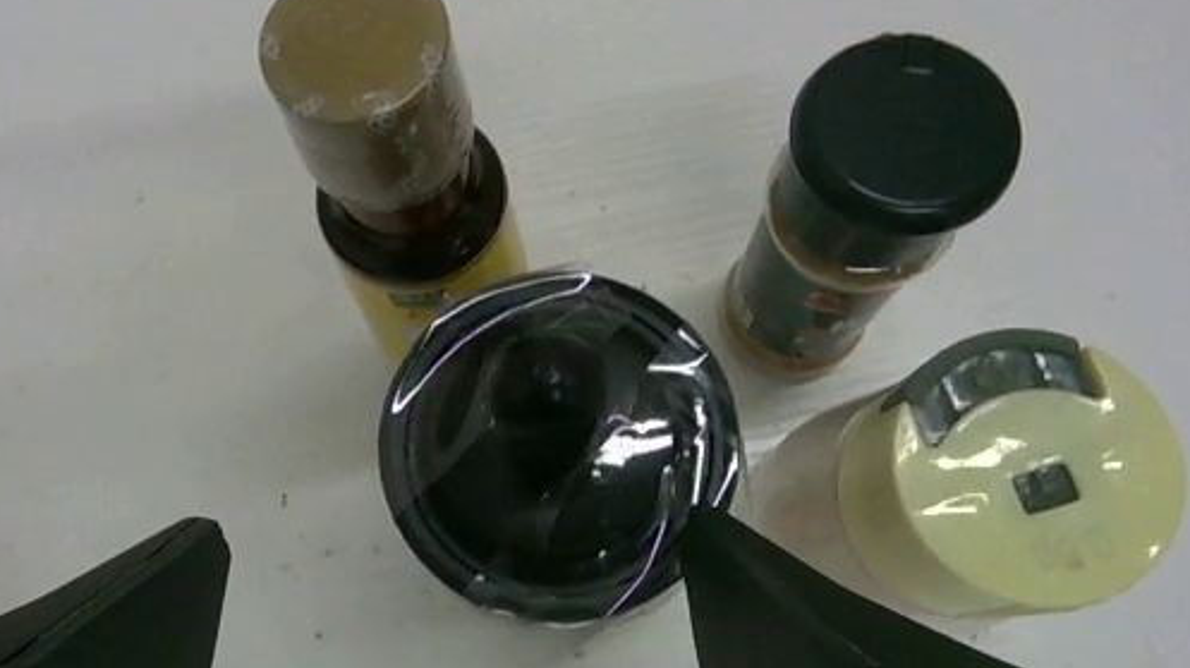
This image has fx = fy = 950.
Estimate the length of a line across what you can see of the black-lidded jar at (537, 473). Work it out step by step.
Real size ≈ 6.0 cm
Opposite edges: (457, 593), (655, 299)
Apparent size = √((655 − 457)² + (593 − 299)²) = 354 px
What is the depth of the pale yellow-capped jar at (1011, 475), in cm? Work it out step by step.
Real size ≈ 4.8 cm
Opposite edges: (1011, 329), (1011, 614)
Apparent size = 614 − 329 = 285 px
Distance = focal length × real size ÷ apparent size = 950 × 4.8 ÷ 285 = 16.0 cm
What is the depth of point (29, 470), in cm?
28.4
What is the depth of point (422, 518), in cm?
15.9
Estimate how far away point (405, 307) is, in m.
0.188
